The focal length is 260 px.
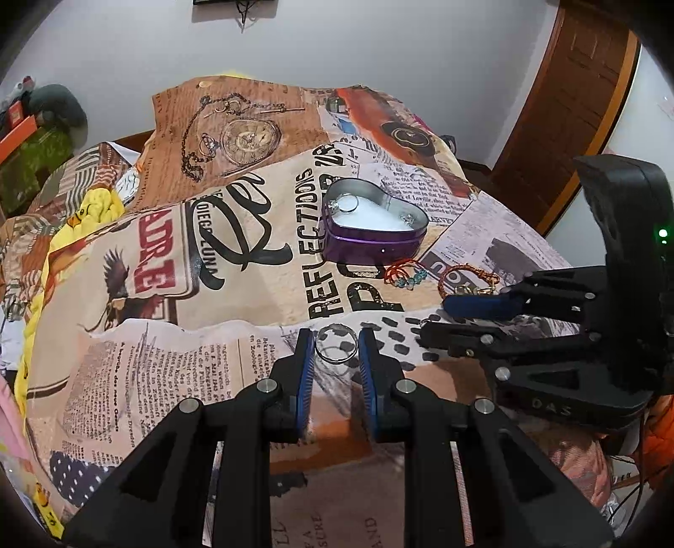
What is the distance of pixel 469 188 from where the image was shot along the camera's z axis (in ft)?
1.202

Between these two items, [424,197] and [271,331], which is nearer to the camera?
[271,331]

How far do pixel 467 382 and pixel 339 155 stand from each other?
0.321 meters

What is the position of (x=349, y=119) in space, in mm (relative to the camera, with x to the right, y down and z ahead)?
(30, -409, 608)

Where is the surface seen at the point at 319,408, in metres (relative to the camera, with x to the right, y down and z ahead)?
(-0.009, 0.070, 0.120)

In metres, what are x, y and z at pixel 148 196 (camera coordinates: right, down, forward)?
(-0.366, -0.146, 0.387)

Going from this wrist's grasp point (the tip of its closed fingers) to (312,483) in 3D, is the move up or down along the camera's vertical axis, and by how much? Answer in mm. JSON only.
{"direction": "down", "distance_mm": 70}

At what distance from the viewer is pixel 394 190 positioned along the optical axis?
309mm

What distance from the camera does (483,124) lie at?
5.082ft

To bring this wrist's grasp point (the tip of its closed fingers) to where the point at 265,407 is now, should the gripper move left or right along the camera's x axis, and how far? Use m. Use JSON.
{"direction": "left", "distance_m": 0.022}

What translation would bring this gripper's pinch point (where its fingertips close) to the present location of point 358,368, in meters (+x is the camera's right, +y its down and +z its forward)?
(0.012, 0.021, 0.012)

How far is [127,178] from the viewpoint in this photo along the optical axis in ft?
1.393

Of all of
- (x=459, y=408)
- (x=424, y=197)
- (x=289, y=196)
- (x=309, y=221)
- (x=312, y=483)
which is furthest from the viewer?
(x=424, y=197)

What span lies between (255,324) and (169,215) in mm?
150

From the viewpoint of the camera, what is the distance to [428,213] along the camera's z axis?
0.955ft

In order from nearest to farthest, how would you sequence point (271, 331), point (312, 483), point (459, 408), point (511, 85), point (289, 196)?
point (459, 408)
point (312, 483)
point (271, 331)
point (289, 196)
point (511, 85)

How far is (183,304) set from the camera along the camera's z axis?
0.167 m

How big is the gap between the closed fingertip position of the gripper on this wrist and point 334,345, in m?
0.025

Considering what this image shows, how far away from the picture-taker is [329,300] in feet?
0.602

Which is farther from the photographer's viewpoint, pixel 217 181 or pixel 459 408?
pixel 217 181

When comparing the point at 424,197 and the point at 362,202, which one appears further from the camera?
the point at 424,197

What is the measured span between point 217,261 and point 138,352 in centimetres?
11.0

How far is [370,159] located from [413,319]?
1.049ft

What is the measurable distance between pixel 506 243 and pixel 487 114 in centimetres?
191.9

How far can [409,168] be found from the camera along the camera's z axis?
0.352m

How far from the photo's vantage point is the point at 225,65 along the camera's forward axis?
0.881 metres

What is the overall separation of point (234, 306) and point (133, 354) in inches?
3.35
